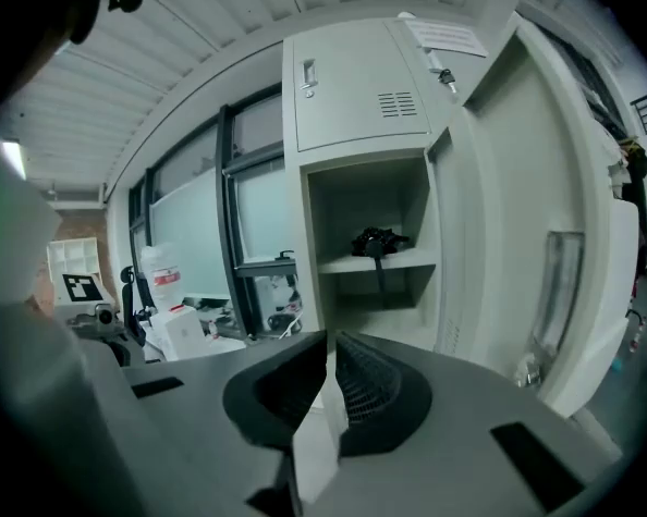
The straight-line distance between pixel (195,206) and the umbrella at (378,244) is 6 ft.
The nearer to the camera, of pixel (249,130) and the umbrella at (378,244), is the umbrella at (378,244).
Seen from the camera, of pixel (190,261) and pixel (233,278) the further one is pixel (190,261).
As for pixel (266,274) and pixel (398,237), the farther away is pixel (266,274).
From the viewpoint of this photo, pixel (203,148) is 4 ft away.
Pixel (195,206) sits 4 ft from the camera.
